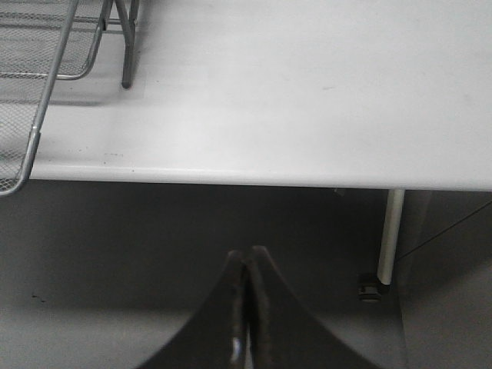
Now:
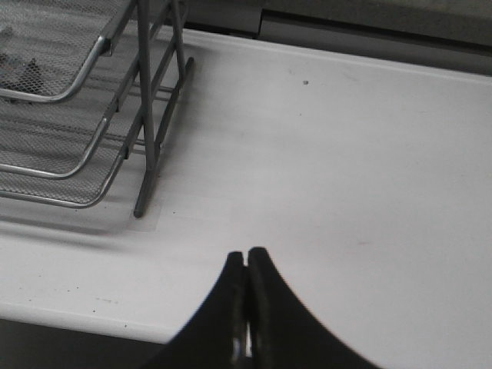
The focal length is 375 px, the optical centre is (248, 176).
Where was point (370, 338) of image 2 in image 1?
[332, 158]
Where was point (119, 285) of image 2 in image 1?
[121, 142]
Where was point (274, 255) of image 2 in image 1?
[250, 106]
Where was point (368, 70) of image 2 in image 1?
out of view
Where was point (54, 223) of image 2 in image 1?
[55, 100]
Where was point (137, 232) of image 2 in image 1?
[128, 100]
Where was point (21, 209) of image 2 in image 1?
[23, 92]
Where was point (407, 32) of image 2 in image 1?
out of view
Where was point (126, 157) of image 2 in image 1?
[104, 29]
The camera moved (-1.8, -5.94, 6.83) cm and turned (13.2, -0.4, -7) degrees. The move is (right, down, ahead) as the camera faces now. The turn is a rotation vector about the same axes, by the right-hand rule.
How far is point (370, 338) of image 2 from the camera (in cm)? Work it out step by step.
Match in image 1: (332, 158)
Lens distortion: small
With the camera's turn undone = (332, 158) rotated by (-13.2, 0.4, 7) degrees = (333, 256)
Disparity in y = 256 - 338 = -82 px
Pixels from centre = 256 - 176 = 80 px
Depth = (focal length * move down - pixels from centre * move ahead) / disparity = (375 * (-5.94) - 80 * 6.83) / (-82) = (-2227.5 - 546.4) / (-82) = -2773.9 / (-82) = 33.8 cm
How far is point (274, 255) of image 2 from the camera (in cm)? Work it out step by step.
Match in image 1: (250, 106)
Lens distortion: small
With the camera's turn undone = (250, 106) rotated by (-13.2, 0.4, 7) degrees = (256, 194)
Disparity in y = 194 - 255 = -61 px
Pixels from centre = 194 - 176 = 18 px
Depth = (focal length * move down - pixels from centre * move ahead) / disparity = (375 * (-5.94) - 18 * 6.83) / (-61) = (-2227.5 - 122.94) / (-61) = -2350.44 / (-61) = 38.5 cm
